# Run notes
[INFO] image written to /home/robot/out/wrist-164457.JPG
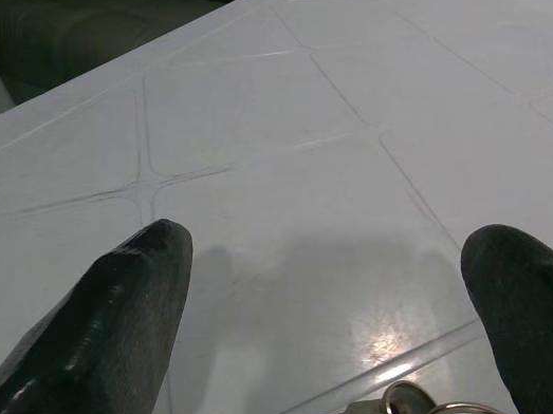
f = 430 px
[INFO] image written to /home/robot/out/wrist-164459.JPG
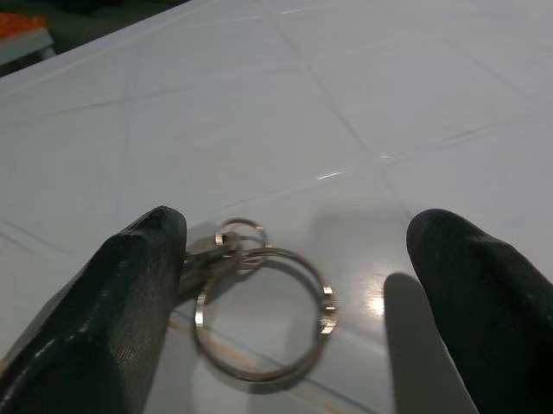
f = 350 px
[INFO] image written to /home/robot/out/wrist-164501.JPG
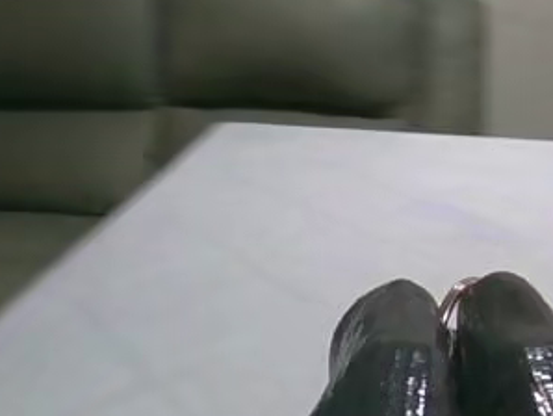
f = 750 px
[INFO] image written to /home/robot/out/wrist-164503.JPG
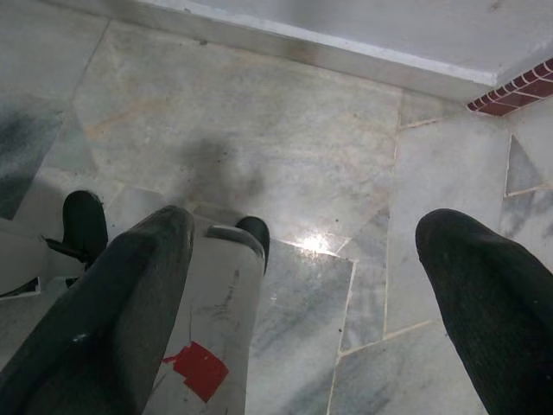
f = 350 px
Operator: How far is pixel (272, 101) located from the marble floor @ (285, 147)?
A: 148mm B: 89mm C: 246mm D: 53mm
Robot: B
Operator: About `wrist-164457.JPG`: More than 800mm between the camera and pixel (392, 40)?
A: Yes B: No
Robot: B
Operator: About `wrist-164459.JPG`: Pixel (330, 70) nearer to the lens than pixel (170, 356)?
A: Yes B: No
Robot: B
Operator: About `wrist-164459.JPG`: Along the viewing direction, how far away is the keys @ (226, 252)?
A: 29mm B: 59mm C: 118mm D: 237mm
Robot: C
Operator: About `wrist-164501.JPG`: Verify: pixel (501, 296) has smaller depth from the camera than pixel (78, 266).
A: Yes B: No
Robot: A
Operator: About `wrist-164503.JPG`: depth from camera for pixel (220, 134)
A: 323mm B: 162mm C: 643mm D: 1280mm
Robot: C
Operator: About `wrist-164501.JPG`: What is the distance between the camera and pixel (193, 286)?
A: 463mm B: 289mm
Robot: A
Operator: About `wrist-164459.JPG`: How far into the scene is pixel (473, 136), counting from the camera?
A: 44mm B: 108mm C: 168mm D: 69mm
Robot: C
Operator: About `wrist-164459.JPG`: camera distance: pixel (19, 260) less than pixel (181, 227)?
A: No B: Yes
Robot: A
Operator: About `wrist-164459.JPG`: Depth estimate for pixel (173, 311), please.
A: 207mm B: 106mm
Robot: B
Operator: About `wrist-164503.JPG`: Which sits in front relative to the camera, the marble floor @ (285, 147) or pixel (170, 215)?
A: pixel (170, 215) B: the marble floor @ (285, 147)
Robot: A
